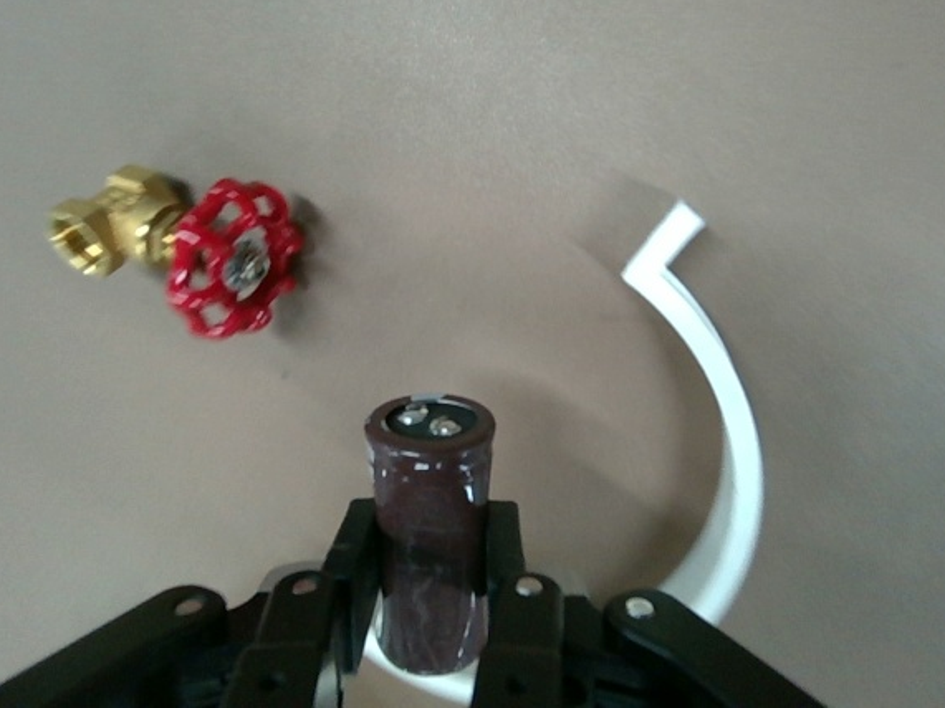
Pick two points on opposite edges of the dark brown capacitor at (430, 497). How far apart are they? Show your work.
Actual size ≈ 6.5 cm
Edge pixels: (430, 396), (430, 674)
Size in pixels = 674 - 396 = 278 px
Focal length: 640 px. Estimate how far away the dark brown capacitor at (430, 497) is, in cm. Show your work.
Distance from the camera = focal length · actual size / size in pixels = 640 · 6.5 / 278 = 15.0 cm
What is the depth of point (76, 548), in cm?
27.2
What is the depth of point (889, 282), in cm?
18.0
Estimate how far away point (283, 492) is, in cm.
24.2
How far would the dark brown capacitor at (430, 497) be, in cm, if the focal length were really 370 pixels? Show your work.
Distance from the camera = focal length · actual size / size in pixels = 370 · 6.5 / 278 = 8.7 cm
